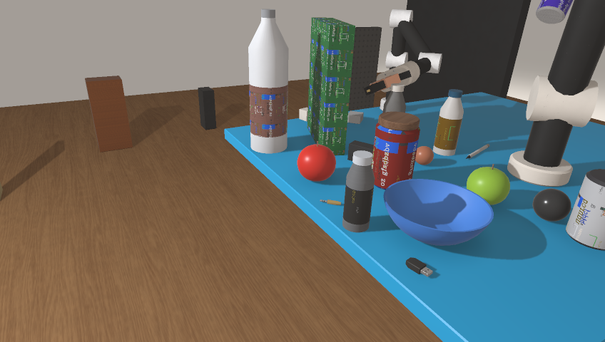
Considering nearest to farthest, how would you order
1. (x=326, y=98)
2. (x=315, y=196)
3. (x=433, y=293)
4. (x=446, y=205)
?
(x=433, y=293), (x=446, y=205), (x=315, y=196), (x=326, y=98)

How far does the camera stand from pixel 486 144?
39.77 inches

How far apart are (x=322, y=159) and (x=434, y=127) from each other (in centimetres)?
51.6

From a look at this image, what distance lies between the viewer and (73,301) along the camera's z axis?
1.718 meters

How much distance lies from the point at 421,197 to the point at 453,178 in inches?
6.96

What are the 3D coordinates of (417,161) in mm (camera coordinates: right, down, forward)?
(257, -22, 886)

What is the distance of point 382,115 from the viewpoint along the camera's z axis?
759mm

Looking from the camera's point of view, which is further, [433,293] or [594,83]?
[594,83]

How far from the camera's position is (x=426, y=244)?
0.620 metres

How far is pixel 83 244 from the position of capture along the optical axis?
2.081 m

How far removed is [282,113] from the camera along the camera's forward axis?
2.963ft

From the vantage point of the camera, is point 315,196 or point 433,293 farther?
point 315,196

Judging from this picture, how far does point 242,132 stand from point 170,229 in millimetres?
1387

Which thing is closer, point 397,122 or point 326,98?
point 397,122

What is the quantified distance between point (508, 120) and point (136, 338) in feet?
5.101

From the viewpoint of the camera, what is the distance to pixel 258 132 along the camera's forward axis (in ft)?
2.993

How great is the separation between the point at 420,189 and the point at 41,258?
2.009 metres

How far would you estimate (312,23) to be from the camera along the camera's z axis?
978 millimetres

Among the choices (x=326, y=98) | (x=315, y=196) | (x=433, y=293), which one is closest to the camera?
(x=433, y=293)

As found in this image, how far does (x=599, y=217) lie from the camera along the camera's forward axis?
1.969 ft

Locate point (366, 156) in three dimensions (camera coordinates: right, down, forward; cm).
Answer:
(9.7, -2.2, 60.1)

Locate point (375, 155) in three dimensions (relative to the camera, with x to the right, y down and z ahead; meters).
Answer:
(0.142, -0.030, 0.769)

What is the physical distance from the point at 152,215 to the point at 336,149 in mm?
1762
